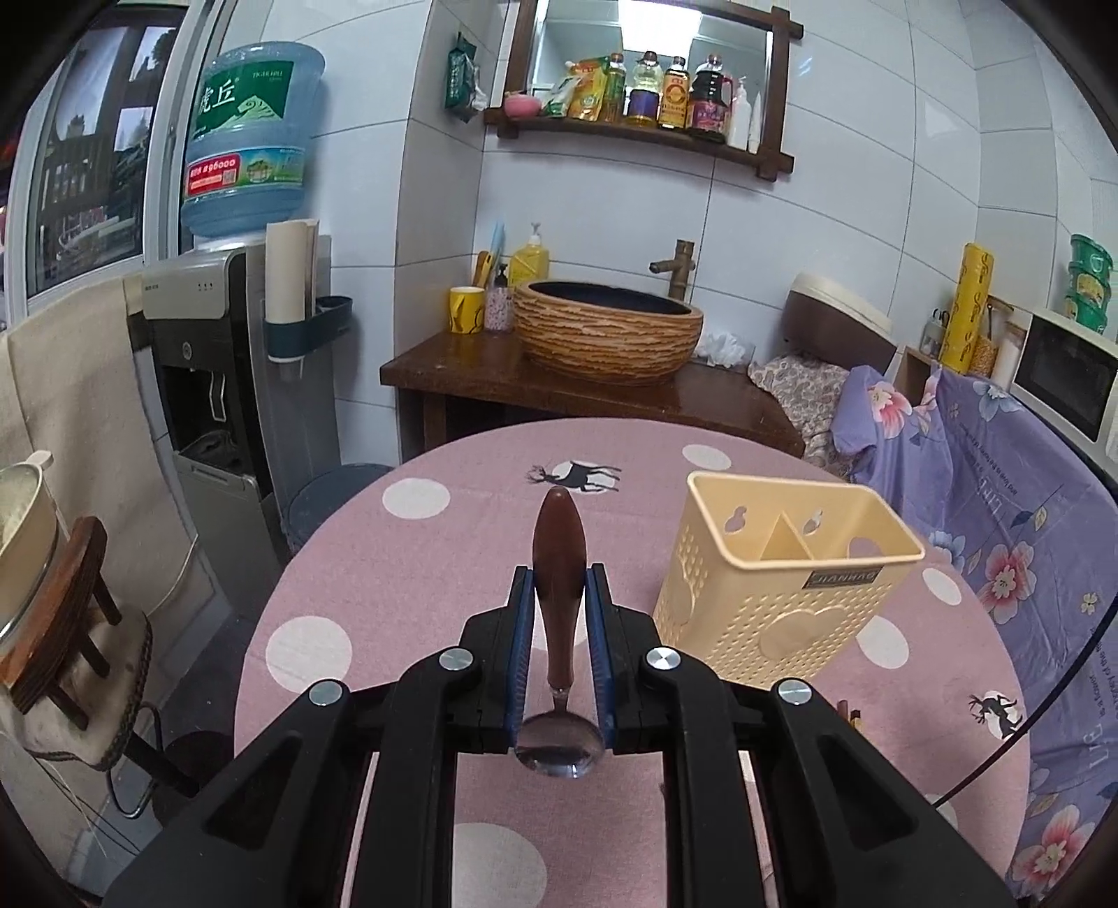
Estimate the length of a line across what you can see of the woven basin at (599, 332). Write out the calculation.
Actual size: about 33.2 cm
Edge pixels: (515, 318), (694, 348)
Apparent size = sqrt((694 - 515)^2 + (348 - 318)^2) = 181 px
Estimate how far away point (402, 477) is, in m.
0.45
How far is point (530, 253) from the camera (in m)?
0.95
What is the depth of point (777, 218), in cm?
85.4
